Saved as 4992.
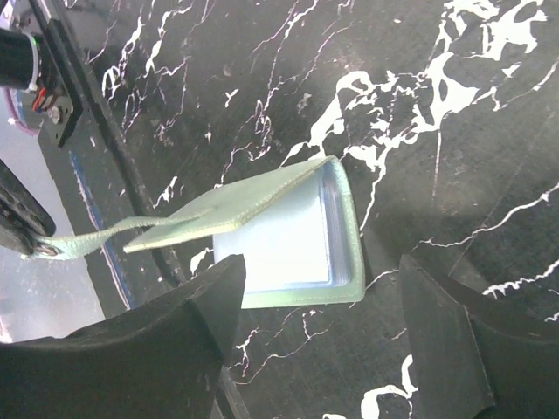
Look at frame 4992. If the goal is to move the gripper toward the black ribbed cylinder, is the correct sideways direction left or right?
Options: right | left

left

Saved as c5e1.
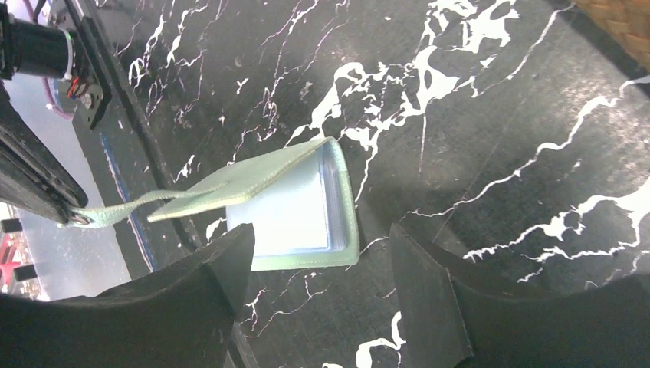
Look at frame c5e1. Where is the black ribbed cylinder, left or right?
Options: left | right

left

